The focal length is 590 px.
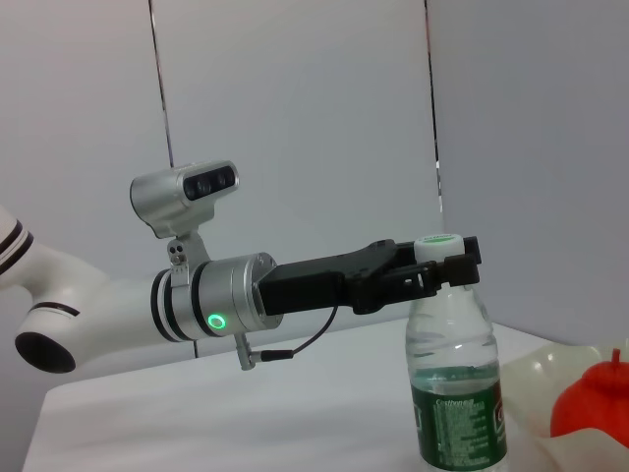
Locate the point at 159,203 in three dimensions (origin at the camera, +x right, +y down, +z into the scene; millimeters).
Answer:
(-114, -24, 423)

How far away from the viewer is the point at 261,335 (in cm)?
85.2

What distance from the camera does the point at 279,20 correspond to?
813 mm

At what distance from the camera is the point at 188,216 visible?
1.442 feet

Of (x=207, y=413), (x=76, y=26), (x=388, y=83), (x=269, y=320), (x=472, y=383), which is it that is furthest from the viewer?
(x=388, y=83)

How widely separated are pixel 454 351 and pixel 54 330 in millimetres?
296

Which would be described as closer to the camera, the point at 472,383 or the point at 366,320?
the point at 472,383

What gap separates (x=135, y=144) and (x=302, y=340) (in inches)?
13.81

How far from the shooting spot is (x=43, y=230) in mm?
756

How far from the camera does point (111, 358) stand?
0.794m

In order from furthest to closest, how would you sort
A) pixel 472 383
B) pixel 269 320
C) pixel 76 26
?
pixel 76 26 > pixel 269 320 > pixel 472 383

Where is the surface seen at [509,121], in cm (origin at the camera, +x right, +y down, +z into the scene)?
(23.4, -14.4, 74.5)

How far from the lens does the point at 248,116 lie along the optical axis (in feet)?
2.674

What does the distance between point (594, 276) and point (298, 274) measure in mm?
398

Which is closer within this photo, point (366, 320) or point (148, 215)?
point (148, 215)

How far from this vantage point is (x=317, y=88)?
84.0cm

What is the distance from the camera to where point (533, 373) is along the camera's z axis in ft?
1.697

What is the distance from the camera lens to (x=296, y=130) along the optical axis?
83.7cm

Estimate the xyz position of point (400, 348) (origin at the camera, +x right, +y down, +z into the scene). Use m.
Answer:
(0.102, 0.143, 0.765)

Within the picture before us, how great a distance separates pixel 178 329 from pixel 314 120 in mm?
469

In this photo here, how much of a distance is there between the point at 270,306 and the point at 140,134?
1.455ft

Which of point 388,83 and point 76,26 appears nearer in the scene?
point 76,26

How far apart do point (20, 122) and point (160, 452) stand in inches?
17.72
